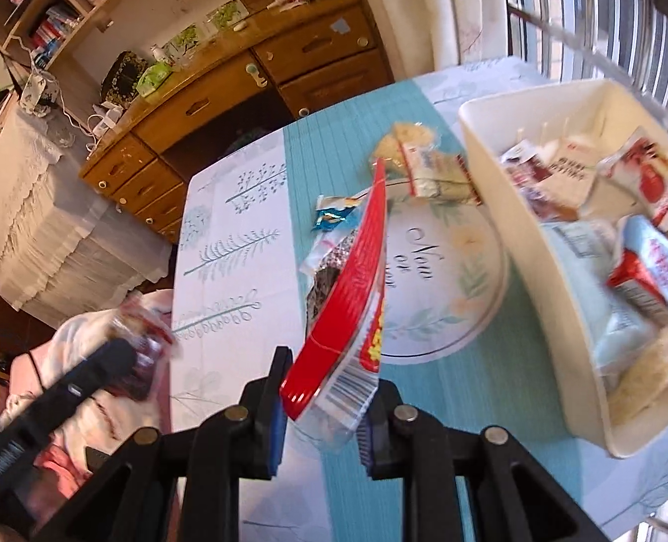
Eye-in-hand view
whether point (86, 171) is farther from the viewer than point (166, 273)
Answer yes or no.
No

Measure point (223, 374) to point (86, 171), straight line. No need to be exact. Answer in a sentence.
My estimate is 44 inches.

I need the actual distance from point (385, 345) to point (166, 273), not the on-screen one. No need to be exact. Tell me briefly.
Around 56 inches, point to point.

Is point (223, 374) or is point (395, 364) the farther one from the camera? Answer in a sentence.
It's point (223, 374).

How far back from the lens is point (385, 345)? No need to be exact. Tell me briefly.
11 inches from the camera.

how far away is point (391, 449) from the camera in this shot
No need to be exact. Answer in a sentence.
I'd estimate 3 inches.

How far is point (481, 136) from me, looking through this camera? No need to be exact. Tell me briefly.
Roughly 11 inches from the viewpoint.

